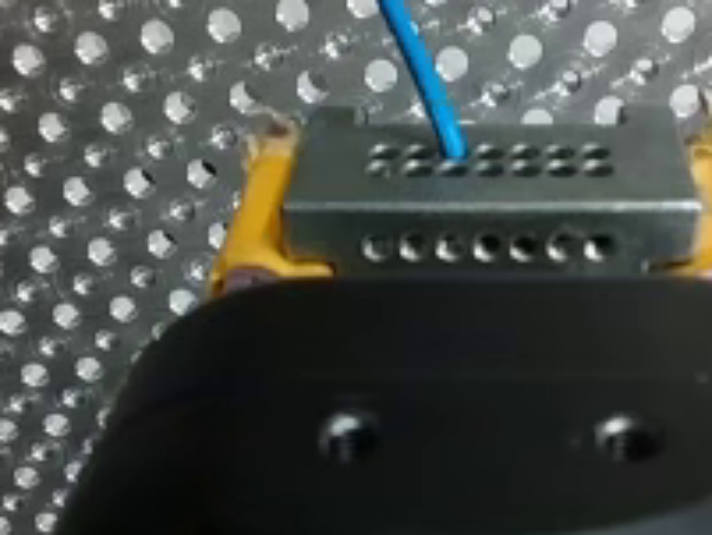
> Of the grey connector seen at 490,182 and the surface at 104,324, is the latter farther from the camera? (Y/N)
Y
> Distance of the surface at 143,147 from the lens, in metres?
~0.322 m
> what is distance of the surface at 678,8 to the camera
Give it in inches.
~10.7 in
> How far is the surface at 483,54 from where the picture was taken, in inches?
~11.3 in
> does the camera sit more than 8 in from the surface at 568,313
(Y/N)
N
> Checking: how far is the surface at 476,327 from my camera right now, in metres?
~0.091 m
